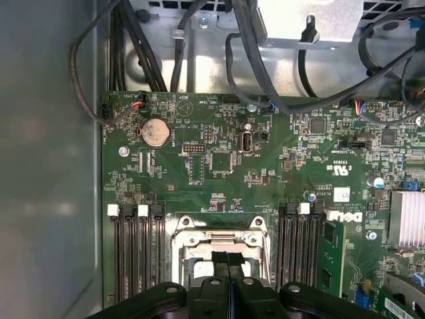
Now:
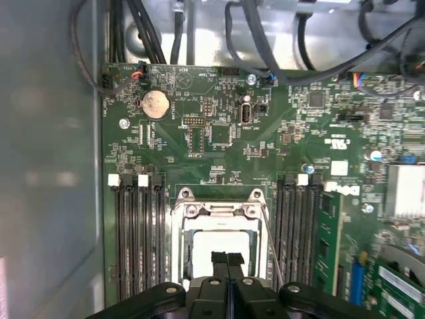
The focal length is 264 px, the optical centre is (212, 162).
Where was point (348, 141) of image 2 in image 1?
[350, 167]
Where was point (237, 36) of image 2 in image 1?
[237, 62]
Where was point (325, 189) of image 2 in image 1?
[328, 218]
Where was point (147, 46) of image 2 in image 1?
[147, 73]
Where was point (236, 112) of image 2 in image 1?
[236, 139]
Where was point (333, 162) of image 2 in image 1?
[335, 188]
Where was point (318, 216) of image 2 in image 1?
[320, 244]
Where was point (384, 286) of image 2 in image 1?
[389, 317]
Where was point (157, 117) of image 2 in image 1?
[157, 146]
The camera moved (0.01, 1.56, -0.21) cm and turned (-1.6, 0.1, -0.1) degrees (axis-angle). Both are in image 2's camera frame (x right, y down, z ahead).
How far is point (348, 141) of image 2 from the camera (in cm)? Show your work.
Same point in image 1: (350, 167)
Lens distortion: small
With the camera's turn undone = (350, 167) rotated by (1.6, -0.1, 0.1) degrees = (349, 160)
Shift in y = 160 - 141 = 19 px
Pixels from centre = 160 - 162 = -2 px
Depth = (focal length * move down - pixels from centre * move ahead) / shift = (264 * 1.56 - (-2) * (-0.21)) / 19 = (411.84 - 0.42) / 19 = 411.42 / 19 = 21.7 cm
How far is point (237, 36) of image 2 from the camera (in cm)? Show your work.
Same point in image 1: (237, 62)
Lens distortion: small
With the camera's turn undone = (237, 62) rotated by (1.6, -0.1, 0.1) degrees = (237, 54)
Shift in y = 54 - 36 = 18 px
Pixels from centre = 54 - 162 = -108 px
Depth = (focal length * move down - pixels from centre * move ahead) / shift = (264 * 1.56 - (-108) * (-0.21)) / 18 = (411.84 - 22.68) / 18 = 389.16 / 18 = 21.6 cm
